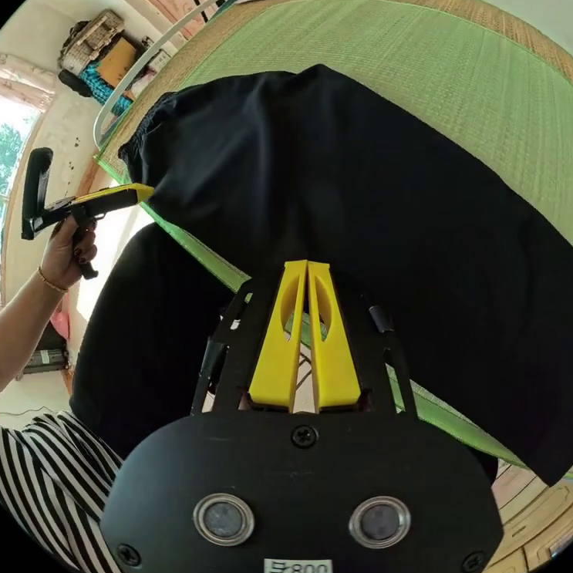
Camera-to-spot at (158, 118) range in inches? Number only.
13.2
Is the distance from the camera to the spot at (424, 224) greater than the distance to the spot at (175, 165)? Yes or no?
No
From where the camera is, is the spot at (372, 255) the more distant one compared to the spot at (193, 207)? Yes or no?
No
